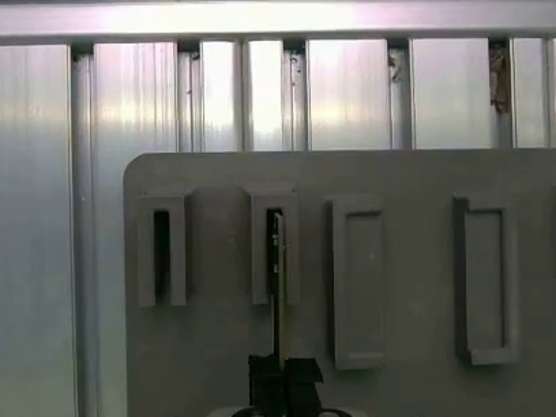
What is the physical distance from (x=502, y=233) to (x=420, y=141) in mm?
44

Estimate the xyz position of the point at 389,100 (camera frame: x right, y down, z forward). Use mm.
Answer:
(42, -41, 205)

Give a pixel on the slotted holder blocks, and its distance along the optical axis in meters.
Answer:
(273,245), 0.178 meters

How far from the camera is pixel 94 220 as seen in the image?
19.8cm

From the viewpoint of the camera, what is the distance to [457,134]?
0.207 metres

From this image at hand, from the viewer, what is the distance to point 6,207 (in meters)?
0.194

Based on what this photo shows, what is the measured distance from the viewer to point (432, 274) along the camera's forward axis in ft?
0.661

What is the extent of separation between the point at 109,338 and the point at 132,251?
0.115 ft

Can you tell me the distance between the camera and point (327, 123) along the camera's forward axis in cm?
20.2

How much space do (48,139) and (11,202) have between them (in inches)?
1.06

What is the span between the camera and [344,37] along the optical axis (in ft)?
0.667

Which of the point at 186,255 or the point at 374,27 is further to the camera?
the point at 374,27

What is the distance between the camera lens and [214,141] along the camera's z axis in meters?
0.199

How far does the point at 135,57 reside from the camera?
196 mm

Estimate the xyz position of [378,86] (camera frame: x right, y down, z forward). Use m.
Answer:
(0.038, -0.046, 0.204)

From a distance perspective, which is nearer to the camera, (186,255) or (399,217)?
(186,255)

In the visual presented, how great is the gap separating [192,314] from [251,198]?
0.165ft
